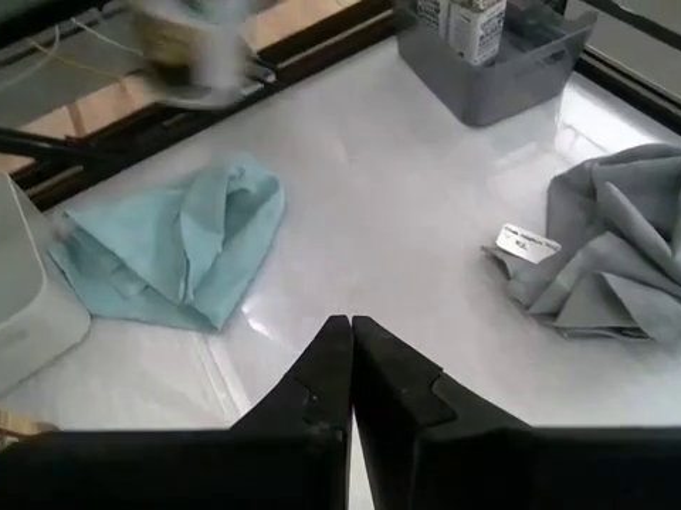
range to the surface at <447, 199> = 18.1 inches
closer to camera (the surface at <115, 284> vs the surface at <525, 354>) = the surface at <525, 354>
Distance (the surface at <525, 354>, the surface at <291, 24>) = 21.1 inches
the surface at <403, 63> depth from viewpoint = 22.9 inches
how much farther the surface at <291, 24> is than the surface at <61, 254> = 8.3 inches
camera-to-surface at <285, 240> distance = 18.0 inches
